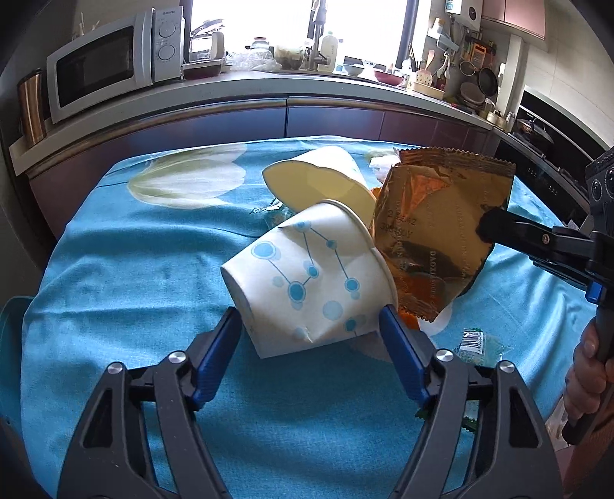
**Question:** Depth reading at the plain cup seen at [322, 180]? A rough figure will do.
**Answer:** 160 mm, roughly.

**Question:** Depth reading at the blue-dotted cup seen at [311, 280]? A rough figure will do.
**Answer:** 107 mm, roughly.

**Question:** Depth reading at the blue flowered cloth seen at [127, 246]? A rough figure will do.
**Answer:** 159 mm, roughly.

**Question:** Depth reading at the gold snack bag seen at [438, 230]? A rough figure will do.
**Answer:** 116 mm, roughly.

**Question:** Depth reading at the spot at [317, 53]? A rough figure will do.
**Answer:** 802 mm, roughly.

